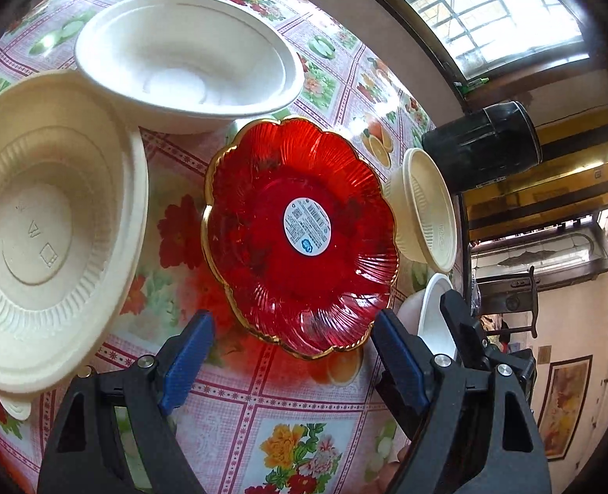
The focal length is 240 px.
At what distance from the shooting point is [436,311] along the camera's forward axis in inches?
9.92

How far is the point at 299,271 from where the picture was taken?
16.7cm

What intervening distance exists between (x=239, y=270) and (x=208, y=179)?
5.2 centimetres

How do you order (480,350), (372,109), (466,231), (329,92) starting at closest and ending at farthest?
(480,350) < (329,92) < (372,109) < (466,231)

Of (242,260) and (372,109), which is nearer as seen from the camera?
(242,260)

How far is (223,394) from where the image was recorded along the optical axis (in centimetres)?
11.8

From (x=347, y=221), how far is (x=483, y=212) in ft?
4.54

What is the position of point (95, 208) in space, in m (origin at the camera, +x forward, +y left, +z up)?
(0.088, 0.106, 0.020)

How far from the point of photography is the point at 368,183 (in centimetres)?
19.6

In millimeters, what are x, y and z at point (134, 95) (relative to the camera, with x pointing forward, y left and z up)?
(63, 67, 60)

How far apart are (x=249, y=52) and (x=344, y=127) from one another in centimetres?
13.6

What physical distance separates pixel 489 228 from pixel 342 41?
1473 mm

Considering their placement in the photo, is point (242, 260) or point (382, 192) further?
point (382, 192)

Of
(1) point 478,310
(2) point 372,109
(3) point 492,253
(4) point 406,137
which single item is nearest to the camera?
(2) point 372,109

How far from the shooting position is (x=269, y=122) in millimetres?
139

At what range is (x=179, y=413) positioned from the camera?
0.323 ft

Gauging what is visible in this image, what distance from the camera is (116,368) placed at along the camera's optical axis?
8.5cm

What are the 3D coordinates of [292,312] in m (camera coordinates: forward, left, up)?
(0.147, 0.007, -0.041)

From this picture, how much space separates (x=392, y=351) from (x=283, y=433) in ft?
0.37

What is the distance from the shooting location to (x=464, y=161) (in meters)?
0.36

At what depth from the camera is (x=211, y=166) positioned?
0.369 feet

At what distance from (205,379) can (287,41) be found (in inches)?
14.09

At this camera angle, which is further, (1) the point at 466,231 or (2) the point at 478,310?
(2) the point at 478,310
